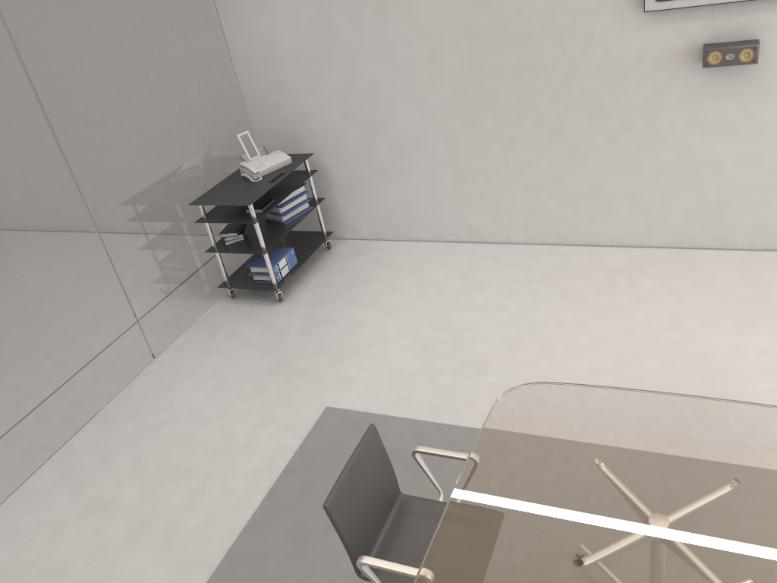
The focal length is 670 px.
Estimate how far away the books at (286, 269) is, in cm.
538.7
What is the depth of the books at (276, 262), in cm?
535.1
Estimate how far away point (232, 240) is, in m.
5.294
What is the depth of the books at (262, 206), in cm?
508.1
